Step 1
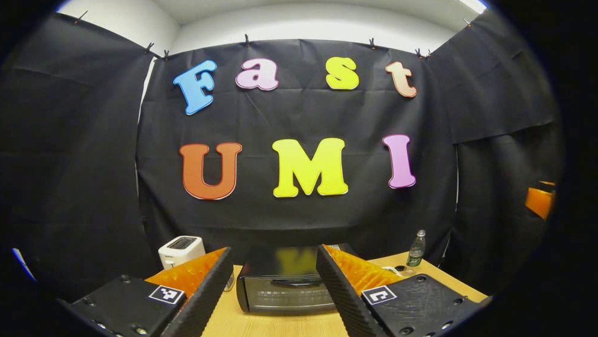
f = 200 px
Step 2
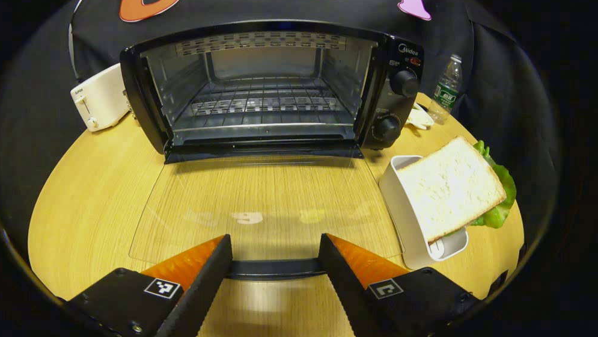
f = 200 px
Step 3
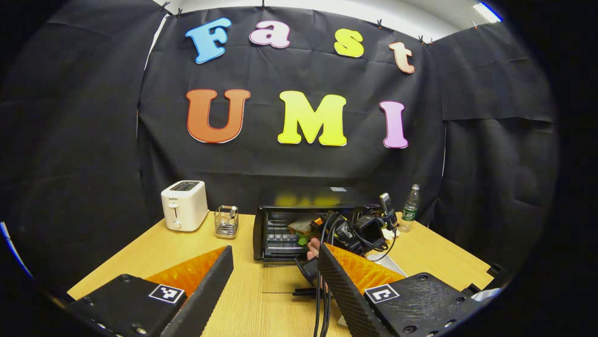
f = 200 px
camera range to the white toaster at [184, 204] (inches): 20.0
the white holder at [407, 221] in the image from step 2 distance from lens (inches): 6.5
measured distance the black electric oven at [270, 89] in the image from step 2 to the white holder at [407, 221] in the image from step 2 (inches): 12.4
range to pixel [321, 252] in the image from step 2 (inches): 5.8
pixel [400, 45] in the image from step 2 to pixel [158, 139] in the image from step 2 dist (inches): 11.7
